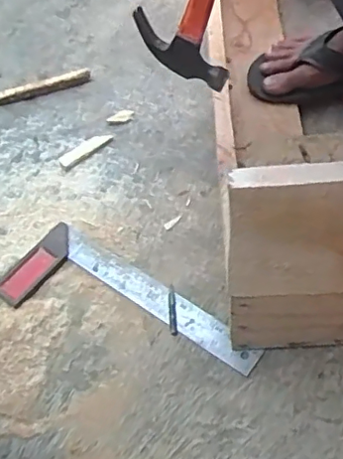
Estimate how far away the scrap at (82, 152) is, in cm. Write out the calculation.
Opposite edges: (62, 167), (109, 134)
Physical size ~ 8.0 cm
Size in pixels = sqrt((109 - 62)**2 + (167 - 134)**2) = 57 px
Focal length ~ 560 px
Depth = focal length * physical size / size in pixels = 560 * 8.0 / 57 = 78.6 cm
